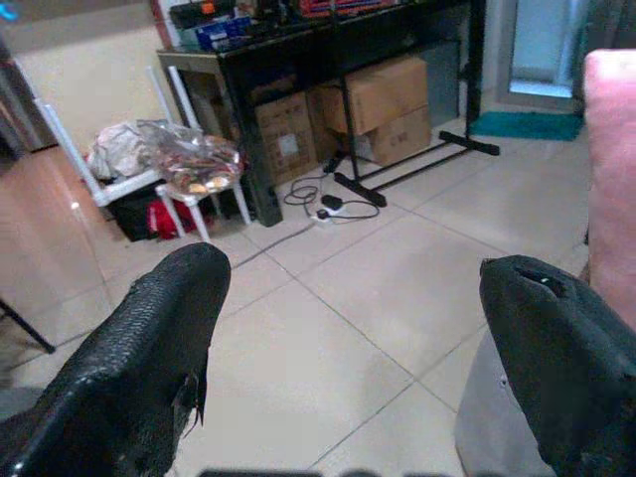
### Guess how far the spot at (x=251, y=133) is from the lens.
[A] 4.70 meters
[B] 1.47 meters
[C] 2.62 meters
[B] 1.47 meters

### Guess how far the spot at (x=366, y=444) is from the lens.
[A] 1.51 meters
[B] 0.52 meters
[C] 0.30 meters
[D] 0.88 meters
[D] 0.88 meters

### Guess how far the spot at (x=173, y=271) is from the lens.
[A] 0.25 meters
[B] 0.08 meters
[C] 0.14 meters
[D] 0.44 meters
[B] 0.08 meters

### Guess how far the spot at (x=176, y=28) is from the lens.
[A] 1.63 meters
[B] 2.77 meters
[A] 1.63 meters

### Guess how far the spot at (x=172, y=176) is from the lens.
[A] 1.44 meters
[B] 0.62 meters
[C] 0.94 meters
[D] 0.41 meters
[A] 1.44 meters

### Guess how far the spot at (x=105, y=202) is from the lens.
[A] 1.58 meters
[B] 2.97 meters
[A] 1.58 meters

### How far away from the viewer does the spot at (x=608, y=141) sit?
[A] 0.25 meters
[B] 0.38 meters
[B] 0.38 meters

